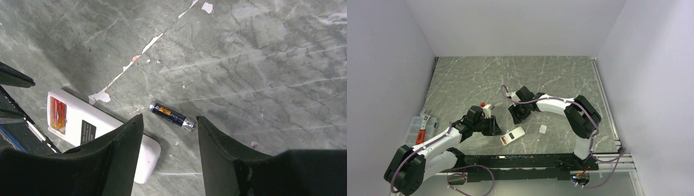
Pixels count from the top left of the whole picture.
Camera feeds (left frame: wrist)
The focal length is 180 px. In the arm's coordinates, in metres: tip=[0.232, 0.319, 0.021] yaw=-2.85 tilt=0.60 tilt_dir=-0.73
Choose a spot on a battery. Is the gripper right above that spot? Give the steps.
Battery: pixel (171, 115)
Where the gripper would land: (170, 118)
Gap right in the picture ≈ 0.001 m
Gap up in the picture ≈ 0.002 m
Picture right, in the arm's axes = (cos(yaw), sin(yaw)) = (cos(-2.85), sin(-2.85)) = (-0.958, -0.287)
Picture up, in the arm's axes = (-sin(yaw), cos(yaw)) = (0.287, -0.958)
Move = gap right × picture right + gap up × picture up = 0.001 × (-0.958, -0.287) + 0.002 × (0.287, -0.958) = (0.000, -0.002) m
Goal = tip + move = (0.232, 0.319) + (0.000, -0.002) = (0.232, 0.317) m
Length of the move = √(0.000² + (-0.002)²) = 0.002 m
Lined up (within 0.02 m)? 0.002 < 0.02, so yes
